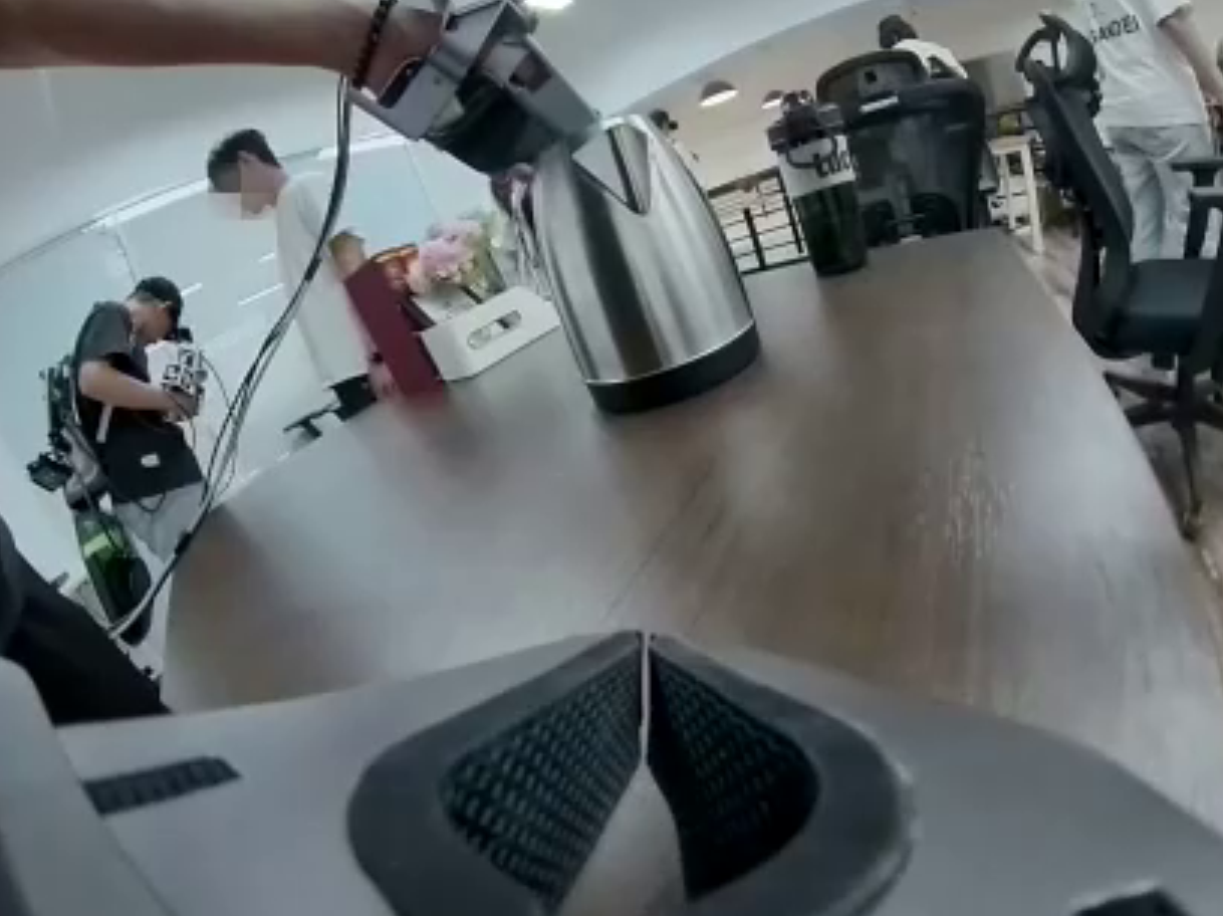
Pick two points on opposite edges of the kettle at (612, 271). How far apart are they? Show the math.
Real size ≈ 13.1 cm
Edge pixels: (553, 294), (722, 229)
Apparent size = √((722 − 553)² + (294 − 229)²) = 181 px
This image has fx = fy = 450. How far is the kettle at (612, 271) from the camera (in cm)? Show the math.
Depth = focal length × real size / apparent size = 450 × 13.1 / 181 = 32.6 cm
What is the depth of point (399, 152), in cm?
312.9
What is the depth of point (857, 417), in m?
0.225
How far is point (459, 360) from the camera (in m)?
0.767
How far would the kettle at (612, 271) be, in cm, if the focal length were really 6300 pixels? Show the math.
Depth = focal length × real size / apparent size = 6300 × 13.1 / 181 = 456.0 cm
